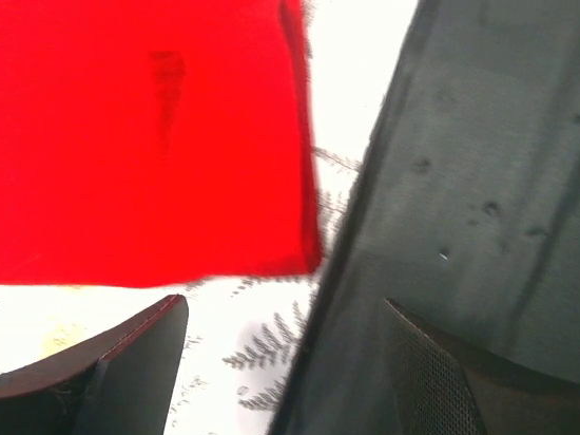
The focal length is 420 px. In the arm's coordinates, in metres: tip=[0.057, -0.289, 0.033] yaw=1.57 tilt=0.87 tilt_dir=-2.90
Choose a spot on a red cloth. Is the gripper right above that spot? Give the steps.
Red cloth: pixel (133, 132)
Going straight down, the gripper lands at: (292, 300)
Gap right in the picture: about -0.071 m
Gap up in the picture: about 0.072 m
Picture right, in the arm's axes = (cos(yaw), sin(yaw)) = (cos(1.57), sin(1.57)) = (0.001, 1.000)
Picture up, in the arm's axes = (-sin(yaw), cos(yaw)) = (-1.000, 0.001)
Move = gap right * picture right + gap up * picture up = -0.071 * (0.001, 1.000) + 0.072 * (-1.000, 0.001) = (-0.072, -0.071) m
Goal = tip + move = (0.057, -0.289) + (-0.072, -0.071) = (-0.015, -0.360) m
Distance to move = sqrt((-0.072)^2 + (-0.071)^2) = 0.101 m
Lined up (within 0.02 m)? 0.101 >= 0.02, so no
